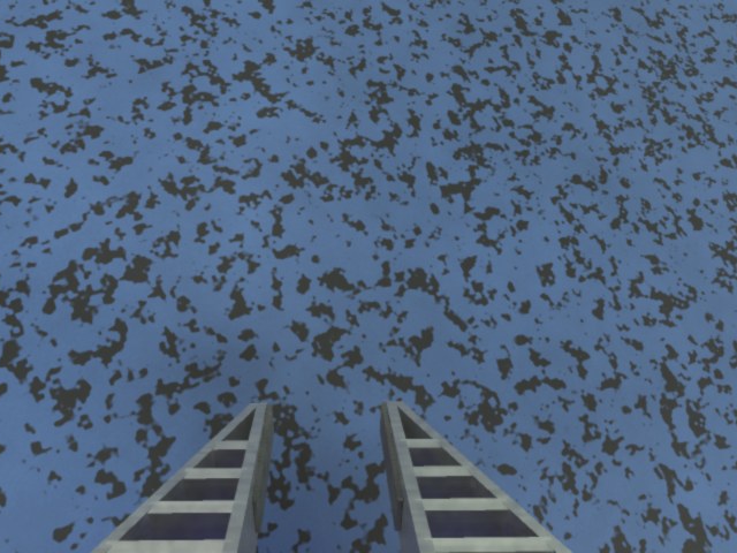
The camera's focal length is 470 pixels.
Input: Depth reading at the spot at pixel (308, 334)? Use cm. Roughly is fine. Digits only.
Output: 14
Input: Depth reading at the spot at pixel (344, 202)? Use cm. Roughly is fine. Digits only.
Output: 16
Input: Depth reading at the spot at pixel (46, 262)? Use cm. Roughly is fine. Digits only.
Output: 13
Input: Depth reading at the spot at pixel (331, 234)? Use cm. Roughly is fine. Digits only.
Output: 16
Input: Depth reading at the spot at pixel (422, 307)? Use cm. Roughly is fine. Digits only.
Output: 16
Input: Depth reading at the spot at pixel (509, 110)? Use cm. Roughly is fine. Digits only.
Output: 20
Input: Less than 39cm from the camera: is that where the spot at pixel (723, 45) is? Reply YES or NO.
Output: YES
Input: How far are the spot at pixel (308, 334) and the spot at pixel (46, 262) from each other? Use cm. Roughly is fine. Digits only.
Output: 8
